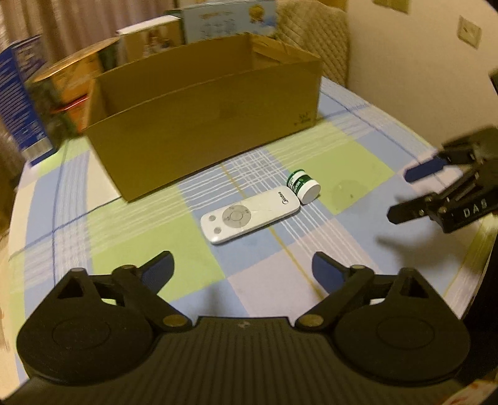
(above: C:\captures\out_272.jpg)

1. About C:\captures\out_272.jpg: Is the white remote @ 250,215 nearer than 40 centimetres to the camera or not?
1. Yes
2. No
1. Yes
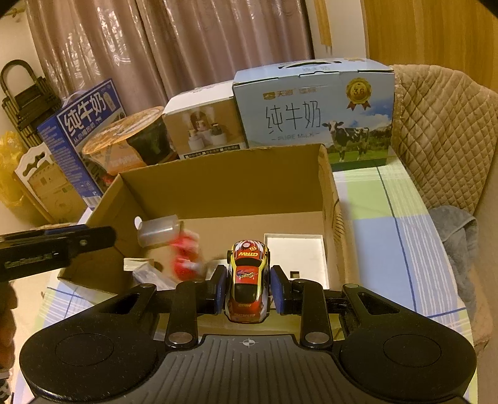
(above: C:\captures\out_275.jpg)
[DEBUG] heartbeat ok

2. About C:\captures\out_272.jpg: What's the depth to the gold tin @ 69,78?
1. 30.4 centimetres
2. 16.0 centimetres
1. 30.4 centimetres
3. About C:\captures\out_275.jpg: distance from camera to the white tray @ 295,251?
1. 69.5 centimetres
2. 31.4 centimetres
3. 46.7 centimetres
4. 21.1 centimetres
2. 31.4 centimetres
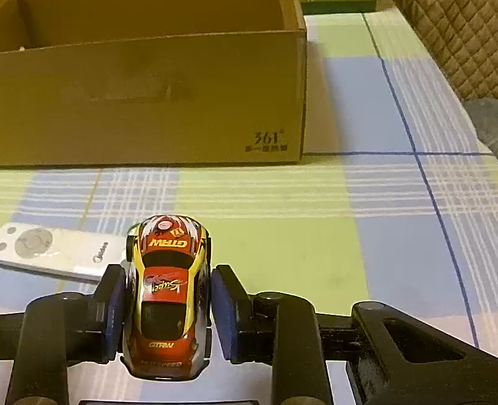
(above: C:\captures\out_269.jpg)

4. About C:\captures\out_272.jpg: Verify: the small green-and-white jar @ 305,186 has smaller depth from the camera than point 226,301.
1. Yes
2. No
2. No
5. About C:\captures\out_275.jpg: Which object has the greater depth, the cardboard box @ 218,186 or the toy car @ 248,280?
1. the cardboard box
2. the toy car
1. the cardboard box
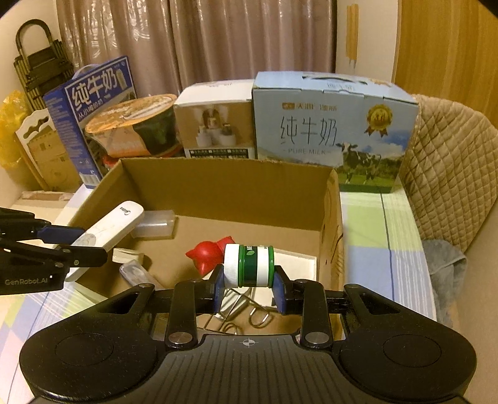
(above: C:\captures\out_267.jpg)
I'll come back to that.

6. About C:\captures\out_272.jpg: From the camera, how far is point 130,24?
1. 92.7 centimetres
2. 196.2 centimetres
1. 92.7 centimetres
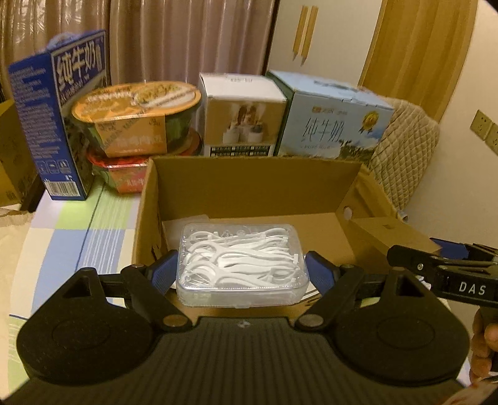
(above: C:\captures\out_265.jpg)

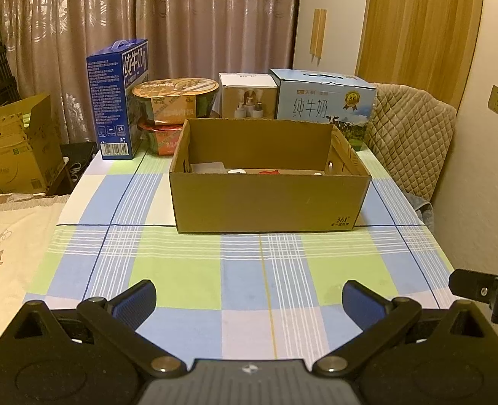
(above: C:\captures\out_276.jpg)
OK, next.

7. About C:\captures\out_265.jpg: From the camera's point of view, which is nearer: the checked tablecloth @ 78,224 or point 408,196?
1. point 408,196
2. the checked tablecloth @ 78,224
2. the checked tablecloth @ 78,224
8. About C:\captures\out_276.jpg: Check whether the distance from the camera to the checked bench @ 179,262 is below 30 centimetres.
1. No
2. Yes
1. No
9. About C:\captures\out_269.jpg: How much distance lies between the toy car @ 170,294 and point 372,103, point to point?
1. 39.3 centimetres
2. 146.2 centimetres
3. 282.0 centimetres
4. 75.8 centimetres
1. 39.3 centimetres
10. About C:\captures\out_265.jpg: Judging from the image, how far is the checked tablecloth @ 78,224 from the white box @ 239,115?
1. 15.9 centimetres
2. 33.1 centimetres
2. 33.1 centimetres
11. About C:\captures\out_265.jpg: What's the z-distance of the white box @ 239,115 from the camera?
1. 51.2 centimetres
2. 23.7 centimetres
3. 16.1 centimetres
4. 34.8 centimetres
4. 34.8 centimetres
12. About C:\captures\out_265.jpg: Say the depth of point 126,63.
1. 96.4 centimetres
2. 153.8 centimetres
1. 96.4 centimetres
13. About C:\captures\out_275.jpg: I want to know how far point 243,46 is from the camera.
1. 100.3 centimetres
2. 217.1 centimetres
1. 100.3 centimetres
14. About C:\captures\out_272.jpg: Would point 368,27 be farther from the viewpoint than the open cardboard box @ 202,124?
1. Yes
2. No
1. Yes
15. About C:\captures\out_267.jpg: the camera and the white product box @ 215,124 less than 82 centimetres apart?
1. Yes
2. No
1. Yes
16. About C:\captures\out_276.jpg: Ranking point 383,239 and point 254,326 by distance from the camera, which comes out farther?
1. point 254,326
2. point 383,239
2. point 383,239
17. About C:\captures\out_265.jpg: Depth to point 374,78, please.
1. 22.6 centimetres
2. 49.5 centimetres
2. 49.5 centimetres
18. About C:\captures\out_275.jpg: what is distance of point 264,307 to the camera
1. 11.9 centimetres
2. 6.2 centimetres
1. 11.9 centimetres
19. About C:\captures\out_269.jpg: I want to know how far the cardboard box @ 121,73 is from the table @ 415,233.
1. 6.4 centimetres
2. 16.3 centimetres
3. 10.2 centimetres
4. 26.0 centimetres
4. 26.0 centimetres
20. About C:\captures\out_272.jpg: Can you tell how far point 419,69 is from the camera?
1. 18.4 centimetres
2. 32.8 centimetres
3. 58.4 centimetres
3. 58.4 centimetres
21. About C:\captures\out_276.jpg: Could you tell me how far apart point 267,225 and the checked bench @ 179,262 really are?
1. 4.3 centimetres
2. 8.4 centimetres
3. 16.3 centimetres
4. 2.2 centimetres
3. 16.3 centimetres
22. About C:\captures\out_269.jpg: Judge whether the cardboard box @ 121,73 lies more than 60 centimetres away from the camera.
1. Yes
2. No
2. No
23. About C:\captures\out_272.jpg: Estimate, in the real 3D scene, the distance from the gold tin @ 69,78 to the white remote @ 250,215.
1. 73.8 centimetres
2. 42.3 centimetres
2. 42.3 centimetres
